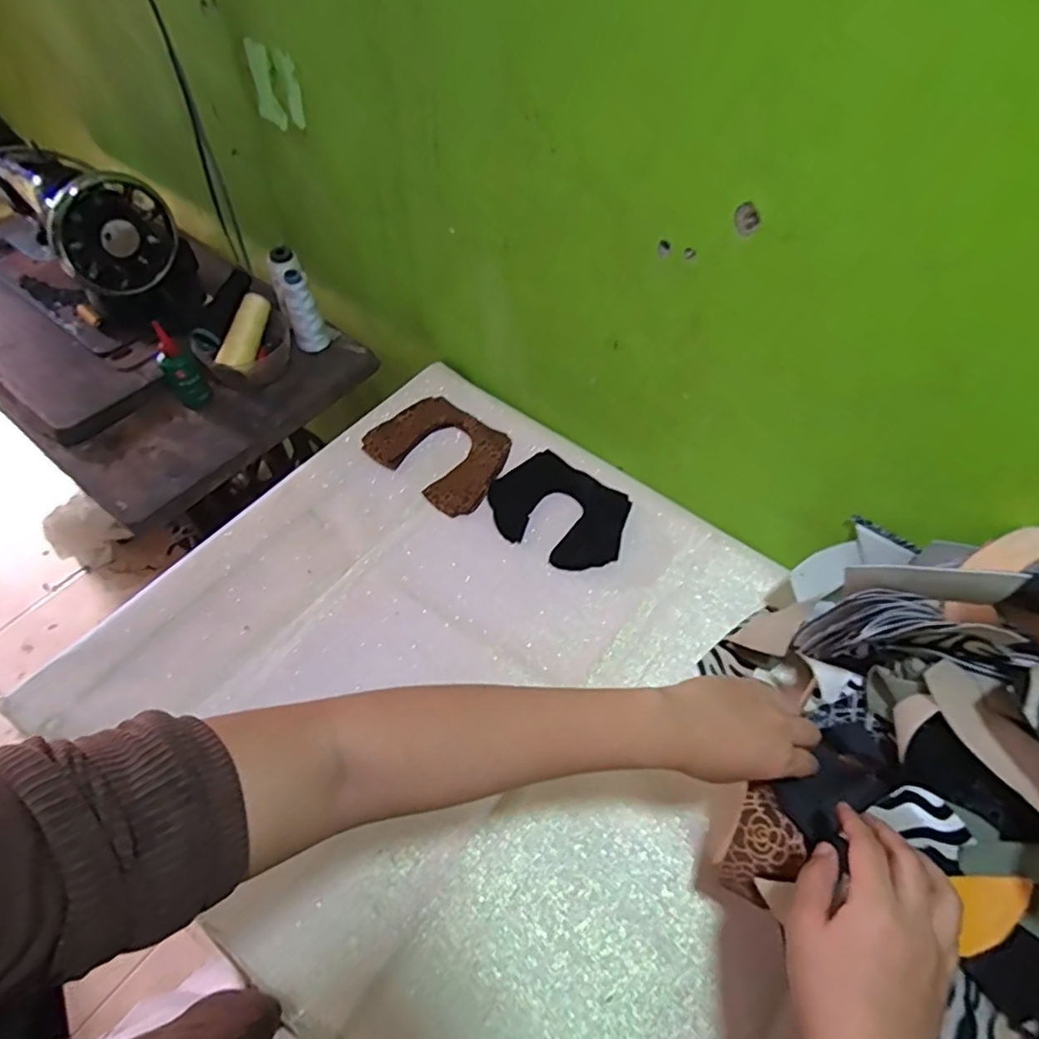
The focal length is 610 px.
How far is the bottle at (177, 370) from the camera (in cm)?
78.0
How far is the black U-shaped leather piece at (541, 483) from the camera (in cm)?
71.5
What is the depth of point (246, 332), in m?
0.79
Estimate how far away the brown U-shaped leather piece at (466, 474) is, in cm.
76.3
